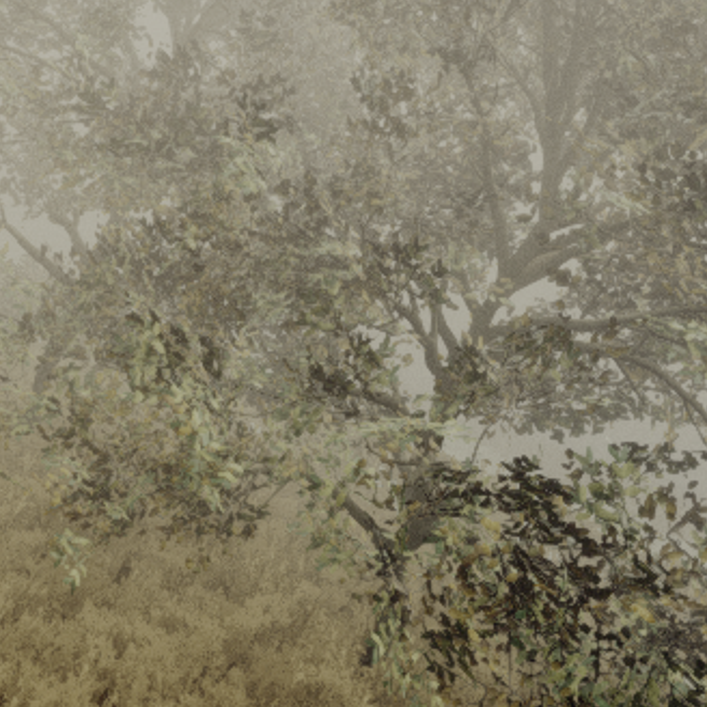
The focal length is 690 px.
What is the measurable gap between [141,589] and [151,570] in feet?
1.52

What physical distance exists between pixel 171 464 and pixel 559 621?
491cm

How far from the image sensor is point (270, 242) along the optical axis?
785 cm

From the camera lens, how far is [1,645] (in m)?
6.92

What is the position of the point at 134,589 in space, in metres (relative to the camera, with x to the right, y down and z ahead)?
(-2.69, 2.76, 8.91)

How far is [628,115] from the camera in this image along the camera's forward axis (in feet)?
24.6

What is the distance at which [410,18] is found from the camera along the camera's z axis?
357 inches

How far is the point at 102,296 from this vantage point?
9.29m

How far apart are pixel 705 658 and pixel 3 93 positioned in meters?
11.9

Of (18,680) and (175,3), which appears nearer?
(18,680)

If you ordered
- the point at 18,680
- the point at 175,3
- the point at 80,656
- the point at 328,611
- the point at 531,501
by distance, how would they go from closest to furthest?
1. the point at 531,501
2. the point at 18,680
3. the point at 80,656
4. the point at 328,611
5. the point at 175,3

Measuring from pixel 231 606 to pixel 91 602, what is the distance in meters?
1.79

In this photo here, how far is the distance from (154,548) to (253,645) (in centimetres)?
182

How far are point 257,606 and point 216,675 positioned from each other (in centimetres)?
145

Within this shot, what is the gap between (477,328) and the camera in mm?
9324

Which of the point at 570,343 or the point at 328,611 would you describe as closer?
the point at 570,343

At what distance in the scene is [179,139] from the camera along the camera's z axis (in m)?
8.73

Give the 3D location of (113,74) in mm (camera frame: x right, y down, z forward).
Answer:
(-4531, -5257, 11975)

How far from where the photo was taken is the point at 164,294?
9417mm

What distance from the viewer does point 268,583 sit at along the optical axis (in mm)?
10204

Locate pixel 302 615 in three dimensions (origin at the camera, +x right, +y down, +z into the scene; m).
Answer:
(-0.69, 3.19, 9.50)

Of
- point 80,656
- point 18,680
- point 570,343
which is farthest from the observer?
point 80,656

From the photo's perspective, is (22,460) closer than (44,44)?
Yes
